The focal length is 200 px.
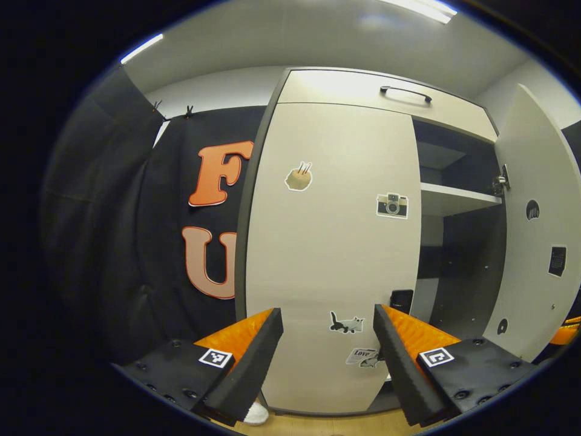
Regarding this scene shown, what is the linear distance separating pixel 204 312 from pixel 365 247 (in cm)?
79.0

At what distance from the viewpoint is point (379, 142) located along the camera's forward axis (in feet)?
0.88

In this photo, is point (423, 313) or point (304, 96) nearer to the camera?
point (304, 96)

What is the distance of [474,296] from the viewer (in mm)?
271

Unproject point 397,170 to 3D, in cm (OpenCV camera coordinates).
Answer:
(16.0, -8.5, 25.5)

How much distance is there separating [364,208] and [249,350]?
237 mm

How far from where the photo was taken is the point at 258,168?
29.3 centimetres

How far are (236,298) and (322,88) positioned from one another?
1.513 feet

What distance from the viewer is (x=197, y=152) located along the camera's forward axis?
2.560 ft

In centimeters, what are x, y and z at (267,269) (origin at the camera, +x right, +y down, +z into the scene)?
(-3.4, 8.2, 26.5)

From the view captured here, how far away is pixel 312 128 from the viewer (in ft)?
0.95

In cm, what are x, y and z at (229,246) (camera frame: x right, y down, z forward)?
(-23.6, 12.2, 71.1)

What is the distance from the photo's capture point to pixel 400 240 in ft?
0.78

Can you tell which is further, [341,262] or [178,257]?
[178,257]

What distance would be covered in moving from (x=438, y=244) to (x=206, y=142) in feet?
3.43

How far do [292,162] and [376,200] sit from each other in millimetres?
141

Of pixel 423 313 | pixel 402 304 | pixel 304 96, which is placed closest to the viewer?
pixel 402 304

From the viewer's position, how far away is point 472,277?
0.984ft

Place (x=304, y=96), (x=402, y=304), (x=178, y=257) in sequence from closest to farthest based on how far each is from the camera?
(x=402, y=304)
(x=304, y=96)
(x=178, y=257)

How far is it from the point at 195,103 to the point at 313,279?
6.507ft

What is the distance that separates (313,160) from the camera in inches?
11.02

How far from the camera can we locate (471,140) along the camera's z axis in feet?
0.88

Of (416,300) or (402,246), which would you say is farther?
(416,300)
